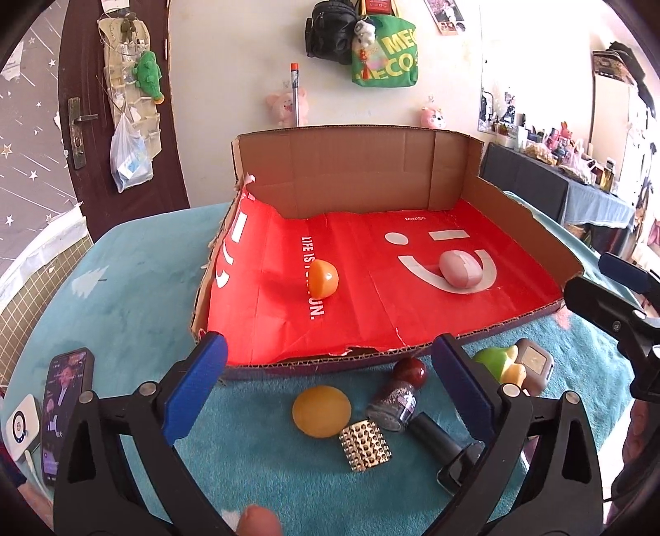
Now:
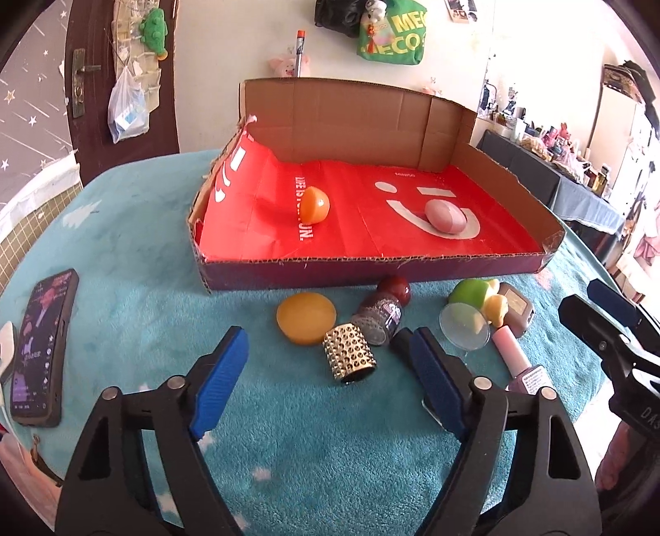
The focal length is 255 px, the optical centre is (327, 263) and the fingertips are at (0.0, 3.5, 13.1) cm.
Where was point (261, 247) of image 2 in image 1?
[272, 334]
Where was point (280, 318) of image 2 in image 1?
[295, 414]
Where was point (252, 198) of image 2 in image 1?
[258, 274]
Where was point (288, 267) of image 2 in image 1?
[300, 369]
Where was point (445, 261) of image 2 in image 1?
[461, 340]
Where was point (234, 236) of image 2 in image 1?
[242, 326]
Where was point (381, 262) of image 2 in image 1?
[394, 355]
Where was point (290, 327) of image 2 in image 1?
[306, 423]
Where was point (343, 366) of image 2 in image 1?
[360, 462]
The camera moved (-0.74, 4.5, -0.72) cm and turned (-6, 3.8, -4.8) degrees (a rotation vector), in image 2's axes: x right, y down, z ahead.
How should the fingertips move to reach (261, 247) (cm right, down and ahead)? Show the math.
Same point in image 1: (272, 334)
Lens distortion: small
Without the rotation = (272, 334) rotated by (6, -3.8, 4.8) degrees = (251, 301)
Parallax in y = 301 - 247 = 54 px
Pixels from centre = 301 - 263 = 38 px
Depth = (focal length * move down - pixels from centre * move ahead) / parallax = (255 * 4.5 - 38 * (-0.72)) / 54 = (1147.5 - (-27.36)) / 54 = 1174.86 / 54 = 21.8 cm
Right of the camera = (x - centre x) * depth / focal length = (261 - 327) * 21.8 / 255 = -5.6 cm
Down from the camera = (y - centre y) * depth / focal length = (247 - 263) * 21.8 / 255 = -1.4 cm
From the fingertips = (right, down, depth) - fingertips = (-5.6, -1.4, 21.8) - (0.0, 3.5, 13.1) = (-5.6, -4.9, 8.7) cm
Between the fingers? no
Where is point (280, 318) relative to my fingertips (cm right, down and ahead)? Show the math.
Same point in image 1: (295, 414)
Lens distortion: too large to triangulate
Depth ≈ 15.4 cm
Right of the camera = (x - centre x) * depth / focal length = (280 - 327) * 15.4 / 255 = -2.8 cm
Down from the camera = (y - centre y) * depth / focal length = (318 - 263) * 15.4 / 255 = 3.3 cm
From the fingertips = (right, down, depth) - fingertips = (-2.8, 3.3, 15.4) - (0.0, 3.5, 13.1) = (-2.8, -0.2, 2.3) cm
Between the fingers? no
